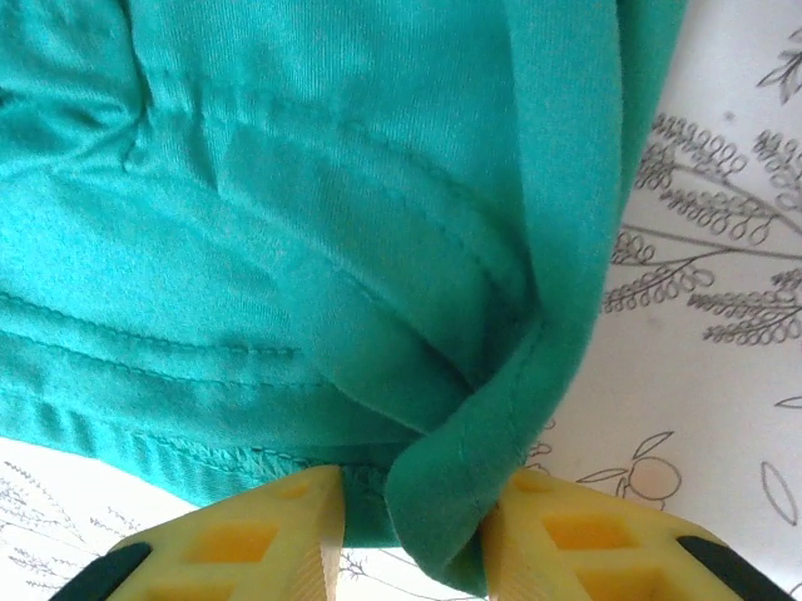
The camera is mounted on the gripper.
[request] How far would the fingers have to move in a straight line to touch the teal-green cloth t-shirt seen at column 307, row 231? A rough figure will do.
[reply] 5 cm
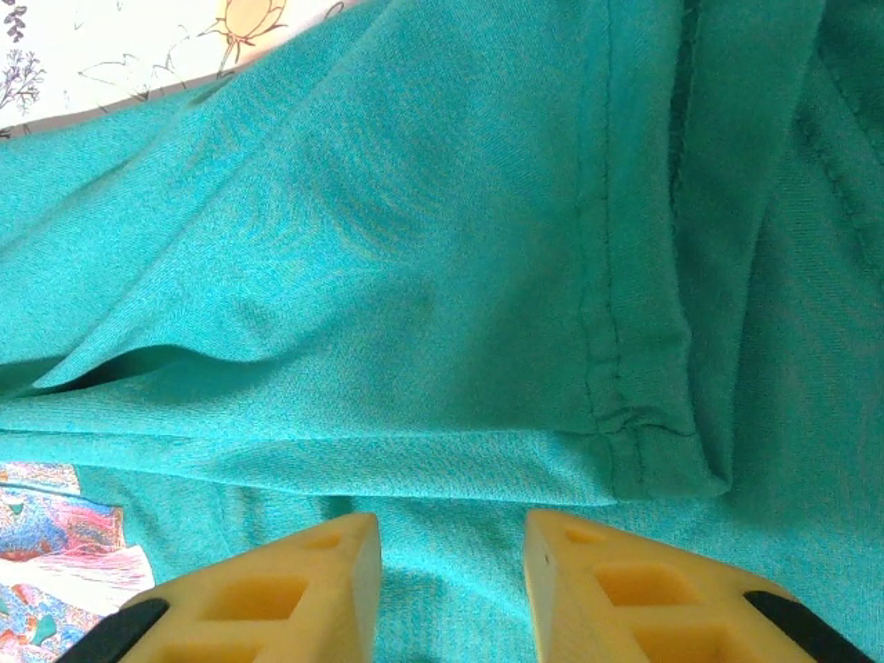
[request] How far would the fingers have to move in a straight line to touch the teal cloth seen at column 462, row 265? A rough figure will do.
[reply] 5 cm
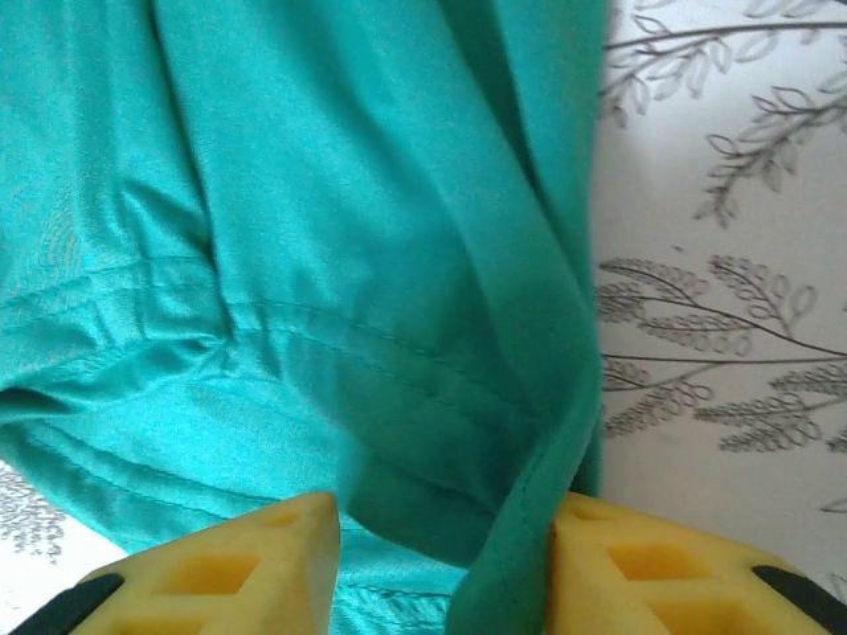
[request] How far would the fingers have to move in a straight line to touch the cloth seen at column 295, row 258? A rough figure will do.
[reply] 6 cm
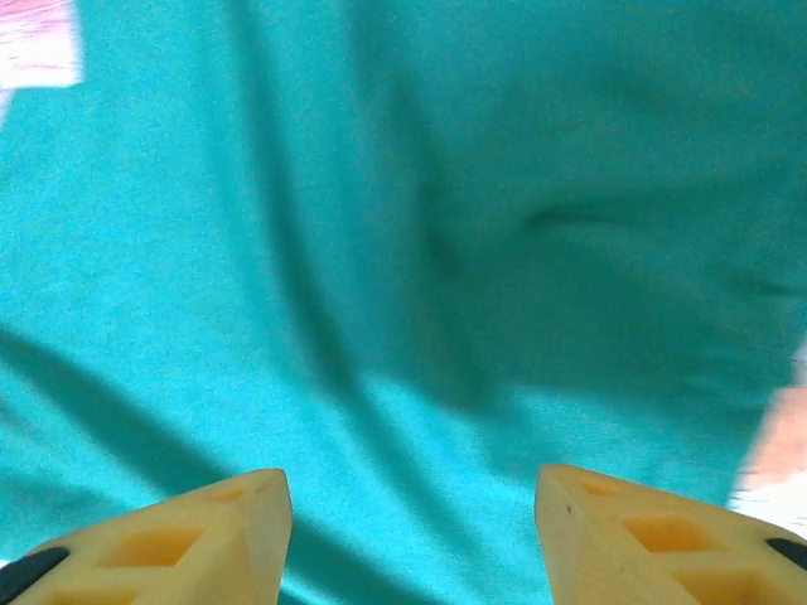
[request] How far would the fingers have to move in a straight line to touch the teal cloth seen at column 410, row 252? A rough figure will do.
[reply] 6 cm
